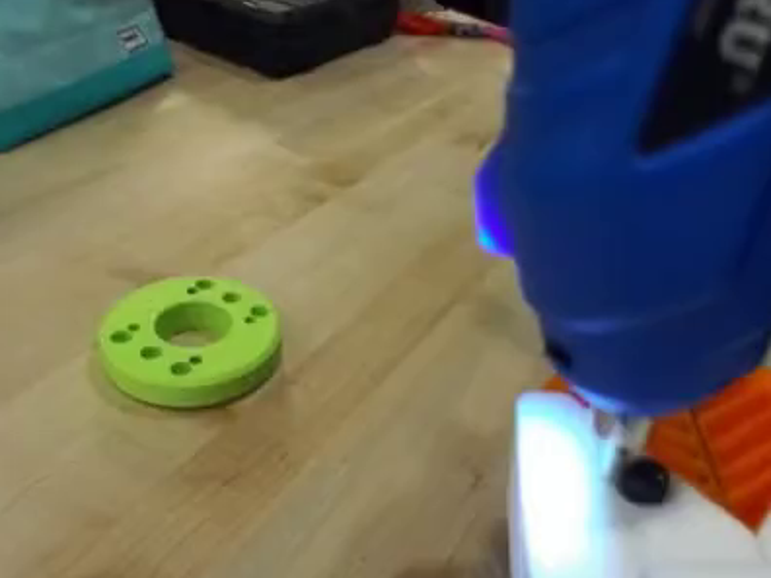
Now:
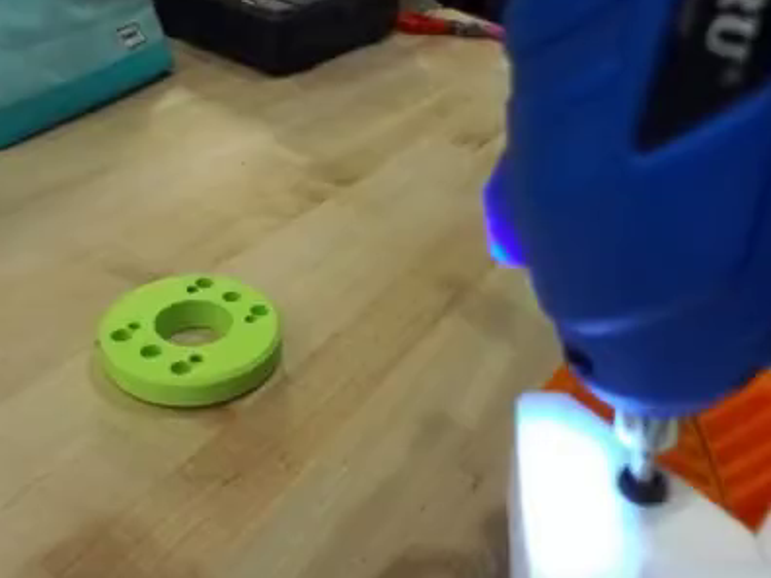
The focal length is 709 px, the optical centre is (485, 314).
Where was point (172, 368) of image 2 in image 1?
[172, 369]
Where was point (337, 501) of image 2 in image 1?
[337, 501]
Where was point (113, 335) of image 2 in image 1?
[113, 337]
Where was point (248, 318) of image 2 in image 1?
[247, 319]
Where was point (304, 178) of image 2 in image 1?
[304, 179]
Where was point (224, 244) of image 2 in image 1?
[224, 245]
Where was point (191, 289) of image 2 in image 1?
[191, 290]
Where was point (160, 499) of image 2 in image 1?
[160, 499]
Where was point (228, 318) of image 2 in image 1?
[228, 319]
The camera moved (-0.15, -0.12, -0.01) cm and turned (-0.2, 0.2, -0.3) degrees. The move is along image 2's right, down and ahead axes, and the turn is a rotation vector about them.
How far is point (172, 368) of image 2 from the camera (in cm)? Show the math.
In image 1: (172, 369)
Lens distortion: small
With the camera's turn undone = (172, 369) rotated by (0.2, -0.2, 0.3) degrees = (169, 365)
Parallax in x = 169 - 172 = -3 px, too small to triangulate
Depth ~ 34.6 cm
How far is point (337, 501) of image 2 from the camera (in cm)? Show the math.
In image 1: (337, 501)
Lens distortion: small
With the camera's turn undone = (337, 501) rotated by (0.2, -0.2, 0.3) degrees = (334, 498)
Parallax in x = 334 - 337 = -3 px, too small to triangulate
Depth ~ 32.6 cm
